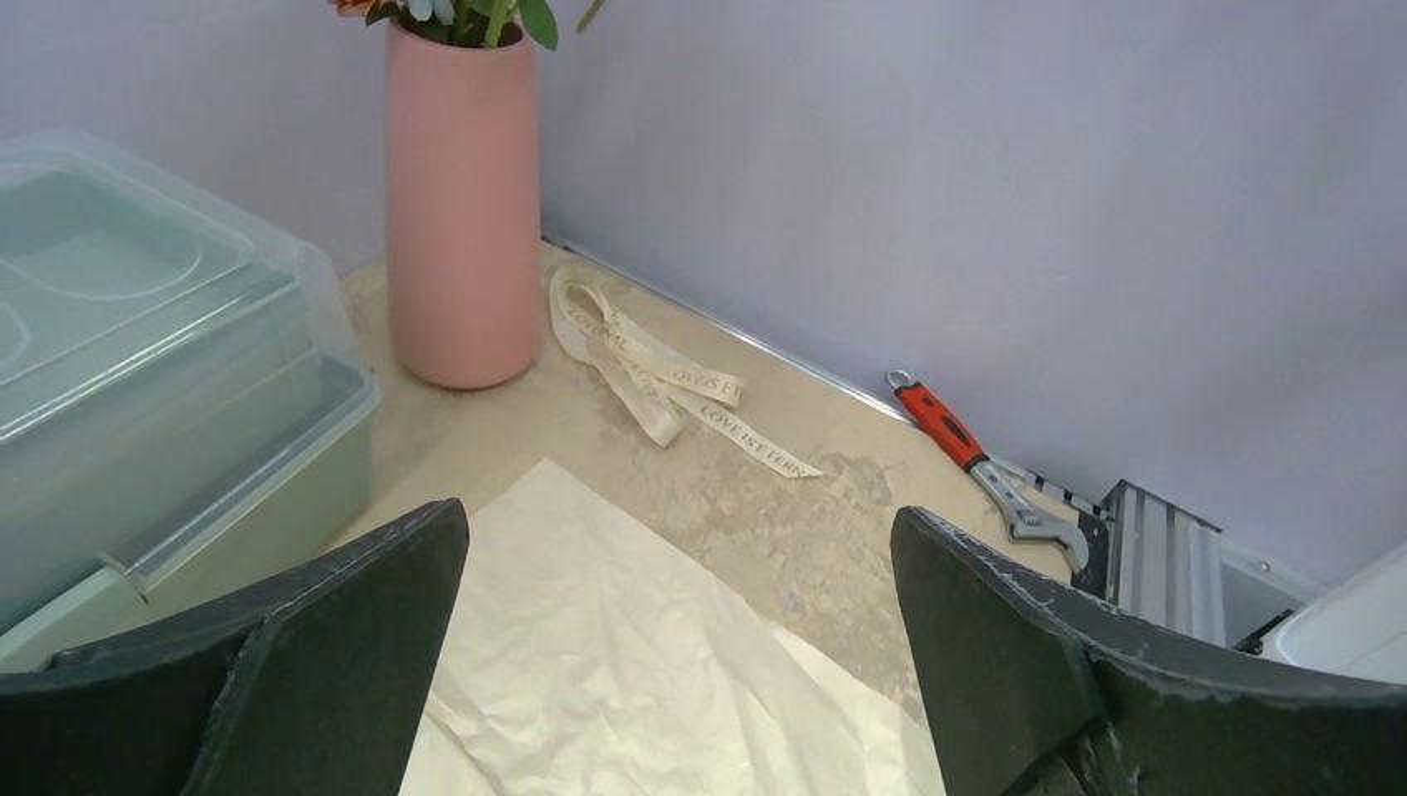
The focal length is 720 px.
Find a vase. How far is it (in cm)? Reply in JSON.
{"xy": [462, 92], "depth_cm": 44.0}
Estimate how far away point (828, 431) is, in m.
0.671
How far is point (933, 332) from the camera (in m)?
0.705
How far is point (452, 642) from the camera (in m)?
0.453
